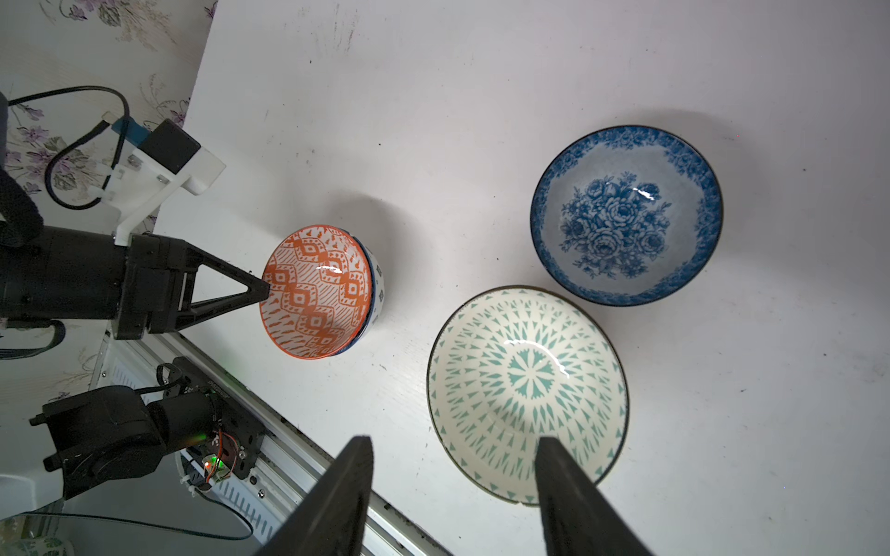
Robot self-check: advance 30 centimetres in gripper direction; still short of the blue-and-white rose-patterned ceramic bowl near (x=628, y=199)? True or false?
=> False.
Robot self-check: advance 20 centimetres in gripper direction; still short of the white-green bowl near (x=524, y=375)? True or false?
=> False.
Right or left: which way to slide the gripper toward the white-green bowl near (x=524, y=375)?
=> I'm going with right.
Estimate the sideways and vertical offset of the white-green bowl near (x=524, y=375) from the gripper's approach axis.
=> It's 5.5 centimetres right and 7.5 centimetres down.
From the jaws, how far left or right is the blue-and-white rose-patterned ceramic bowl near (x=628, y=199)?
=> About 14.4 centimetres right.
